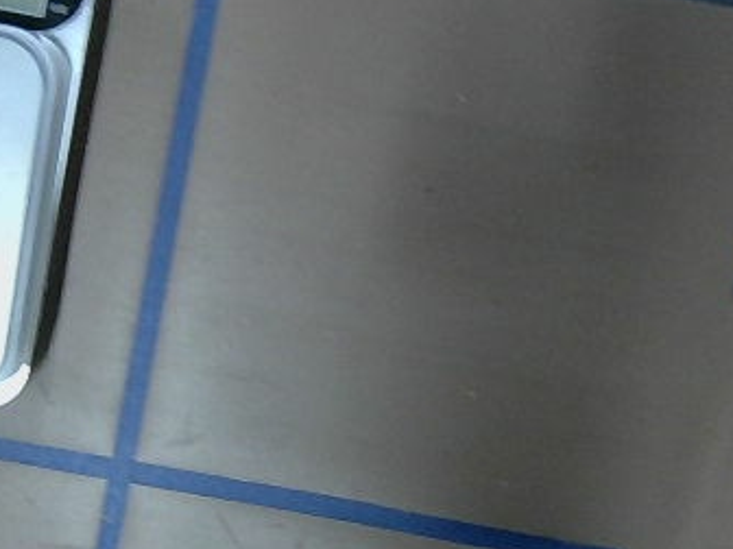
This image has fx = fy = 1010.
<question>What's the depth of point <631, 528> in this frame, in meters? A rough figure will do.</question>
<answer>The range from the camera to point <631, 528> is 0.43 m.</answer>
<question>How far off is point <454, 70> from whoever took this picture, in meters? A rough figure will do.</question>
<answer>The photo places point <454, 70> at a depth of 0.41 m.</answer>
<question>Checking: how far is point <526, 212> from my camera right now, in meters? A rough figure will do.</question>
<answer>Point <526, 212> is at a depth of 0.42 m.</answer>
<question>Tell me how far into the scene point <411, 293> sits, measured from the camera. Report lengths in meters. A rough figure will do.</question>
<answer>Relative to the camera, point <411, 293> sits at a depth of 0.42 m.</answer>
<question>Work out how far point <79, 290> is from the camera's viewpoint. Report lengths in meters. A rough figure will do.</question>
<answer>The photo places point <79, 290> at a depth of 0.42 m.</answer>
